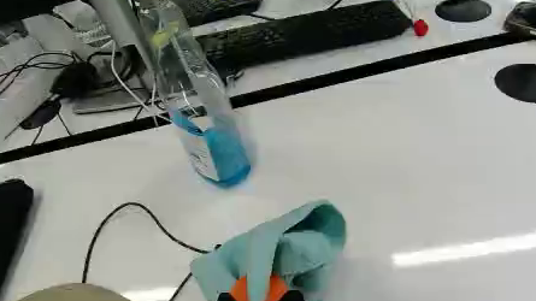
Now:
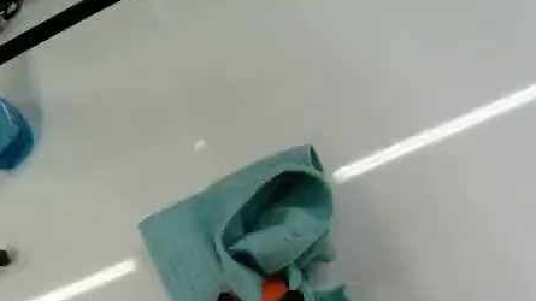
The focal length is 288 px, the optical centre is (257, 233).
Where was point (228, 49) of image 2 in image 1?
[421, 139]
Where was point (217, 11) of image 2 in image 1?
[410, 109]
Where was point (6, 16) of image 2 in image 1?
[234, 78]
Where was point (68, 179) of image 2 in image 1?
[277, 206]
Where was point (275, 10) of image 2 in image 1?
[462, 118]
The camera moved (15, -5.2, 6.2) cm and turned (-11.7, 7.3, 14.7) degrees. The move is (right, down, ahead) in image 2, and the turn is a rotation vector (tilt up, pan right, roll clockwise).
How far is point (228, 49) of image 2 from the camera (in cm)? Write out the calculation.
In image 1: (421, 139)
Lens distortion: small
Corrected for the turn = (421, 139) rotated by (11.7, -7.3, -14.7) degrees = (353, 39)
Parallax in x = 353 − 228 = 125 px
Pixels from centre = 353 − 257 = 96 px
Depth = (focal length × move right − pixels from centre × move ahead) ÷ parallax = (288 × 15 − 96 × 6.2) ÷ 125 = (4320 − 595.2) ÷ 125 = 3724.8 ÷ 125 = 29.8 cm
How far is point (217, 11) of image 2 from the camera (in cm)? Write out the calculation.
In image 1: (410, 109)
Lens distortion: small
Corrected for the turn = (410, 109) rotated by (11.7, -7.3, -14.7) degrees = (336, 7)
Parallax in x = 336 − 217 = 119 px
Pixels from centre = 336 − 257 = 79 px
Depth = (focal length × move right − pixels from centre × move ahead) ÷ parallax = (288 × 15 − 79 × 6.2) ÷ 119 = (4320 − 489.8) ÷ 119 = 3830.2 ÷ 119 = 32.2 cm
